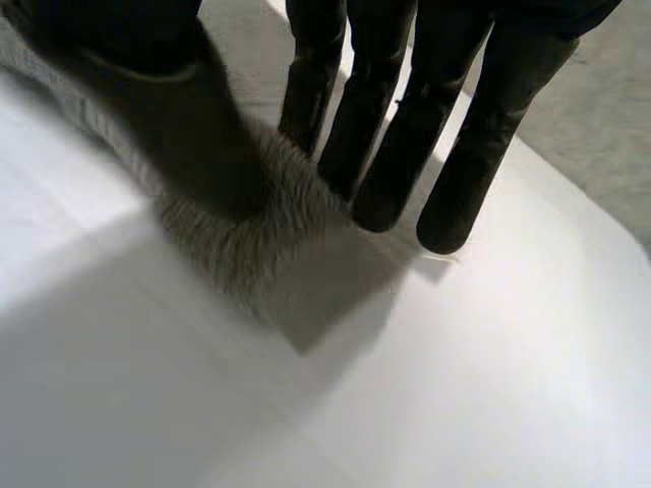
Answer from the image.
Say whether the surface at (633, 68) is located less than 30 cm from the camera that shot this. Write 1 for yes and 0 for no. 0
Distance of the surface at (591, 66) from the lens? approx. 47.8 cm
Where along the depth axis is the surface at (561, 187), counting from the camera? approx. 50.1 cm
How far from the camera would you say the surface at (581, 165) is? approx. 52.6 cm
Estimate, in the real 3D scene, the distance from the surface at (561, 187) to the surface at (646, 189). approx. 11.1 cm
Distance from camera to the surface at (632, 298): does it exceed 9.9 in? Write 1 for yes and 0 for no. 1
